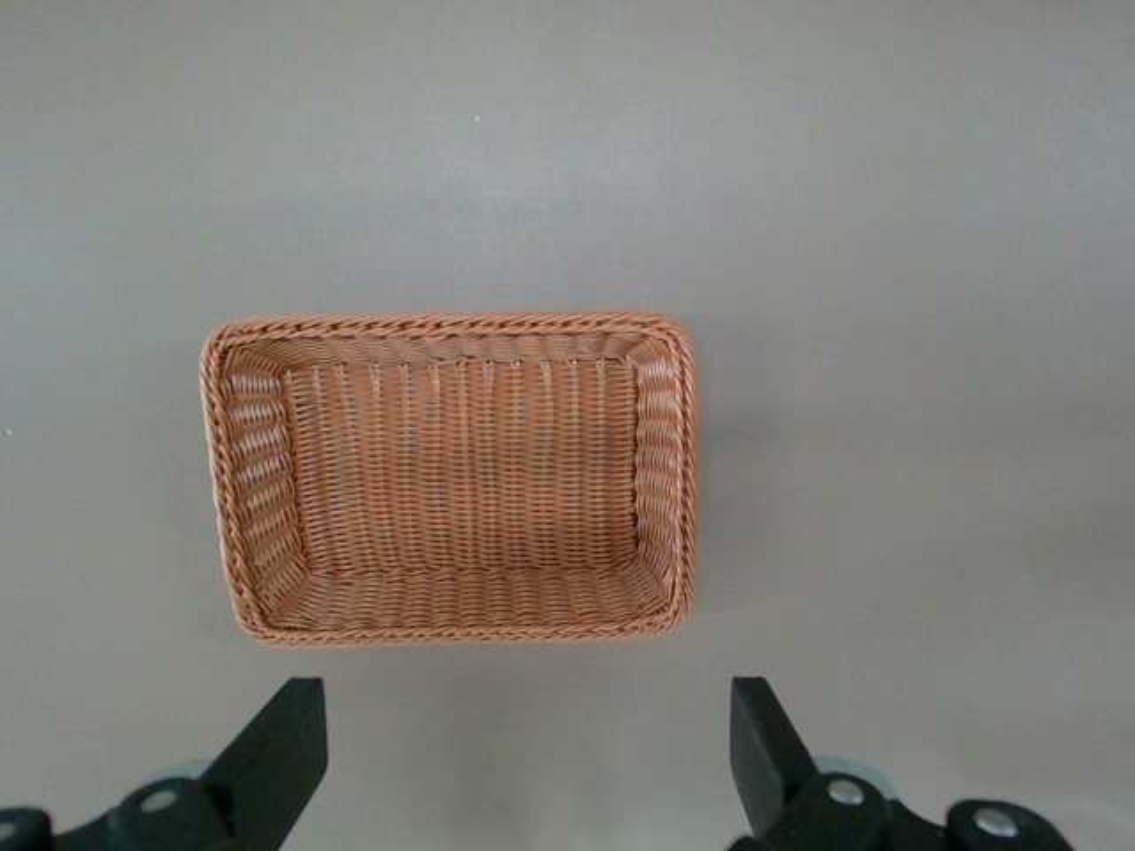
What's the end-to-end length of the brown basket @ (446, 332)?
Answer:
around 0.34 meters
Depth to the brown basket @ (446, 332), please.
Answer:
around 0.48 meters
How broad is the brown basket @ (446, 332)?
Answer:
around 0.24 meters
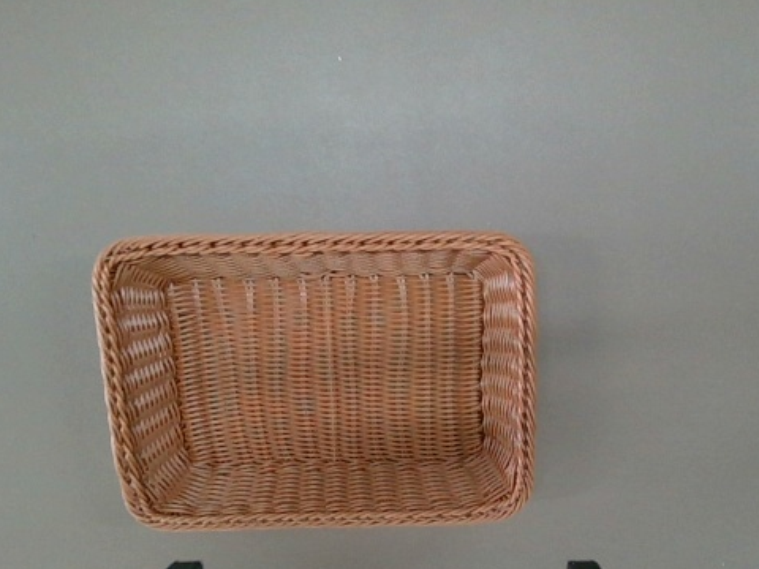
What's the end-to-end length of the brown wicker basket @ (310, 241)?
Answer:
around 0.34 meters
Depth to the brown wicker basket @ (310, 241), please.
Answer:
around 0.48 meters
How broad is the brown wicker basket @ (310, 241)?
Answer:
around 0.24 meters
